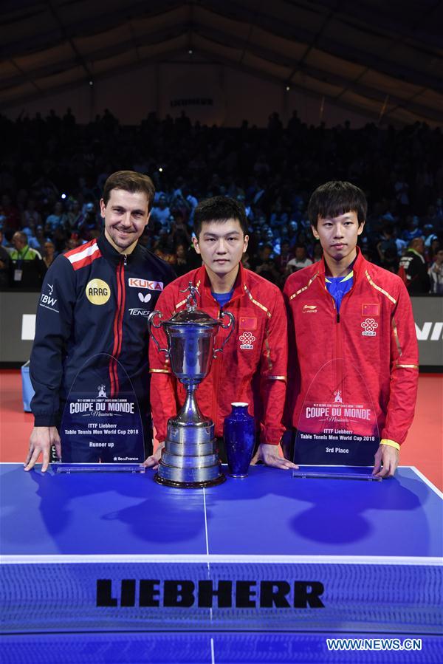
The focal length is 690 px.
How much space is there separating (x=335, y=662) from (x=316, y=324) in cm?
126

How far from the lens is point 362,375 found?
248 centimetres

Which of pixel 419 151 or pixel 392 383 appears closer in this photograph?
pixel 392 383

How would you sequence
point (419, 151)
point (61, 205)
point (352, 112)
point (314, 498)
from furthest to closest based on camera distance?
1. point (352, 112)
2. point (419, 151)
3. point (61, 205)
4. point (314, 498)

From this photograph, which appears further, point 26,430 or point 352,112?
point 352,112

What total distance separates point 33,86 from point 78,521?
18971 millimetres

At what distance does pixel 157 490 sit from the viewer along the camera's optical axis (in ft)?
6.82

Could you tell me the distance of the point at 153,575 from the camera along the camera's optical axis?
159 cm

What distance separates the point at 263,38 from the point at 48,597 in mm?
17470

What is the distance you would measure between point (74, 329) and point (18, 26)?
13.2 m

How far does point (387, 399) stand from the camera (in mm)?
2543

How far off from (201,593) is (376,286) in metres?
1.35

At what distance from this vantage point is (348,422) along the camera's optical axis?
237 centimetres

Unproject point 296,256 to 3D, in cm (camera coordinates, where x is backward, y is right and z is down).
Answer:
(-1071, 117, -117)

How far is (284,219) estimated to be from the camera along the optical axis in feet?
44.2

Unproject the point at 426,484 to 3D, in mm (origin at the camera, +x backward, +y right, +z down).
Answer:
(-2240, 668, 496)

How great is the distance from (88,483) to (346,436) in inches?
35.1

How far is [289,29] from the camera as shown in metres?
15.2

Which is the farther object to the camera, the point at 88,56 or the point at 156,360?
the point at 88,56

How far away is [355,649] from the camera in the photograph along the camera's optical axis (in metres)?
1.58

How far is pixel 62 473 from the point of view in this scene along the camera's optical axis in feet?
7.41

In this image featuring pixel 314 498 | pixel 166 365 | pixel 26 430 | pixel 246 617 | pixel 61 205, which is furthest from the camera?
pixel 61 205

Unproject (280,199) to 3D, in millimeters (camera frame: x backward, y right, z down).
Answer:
(-13922, 1189, -2676)
